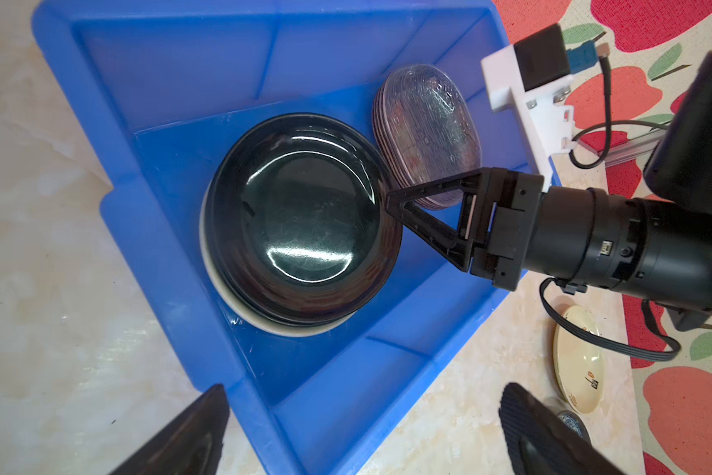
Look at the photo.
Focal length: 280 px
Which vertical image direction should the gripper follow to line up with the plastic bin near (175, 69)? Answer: Up.
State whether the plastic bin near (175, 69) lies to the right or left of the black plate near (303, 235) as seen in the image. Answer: Left.
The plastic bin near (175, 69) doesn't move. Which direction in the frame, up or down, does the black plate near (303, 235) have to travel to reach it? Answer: Up.
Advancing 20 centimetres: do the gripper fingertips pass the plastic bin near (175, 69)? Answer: Yes.
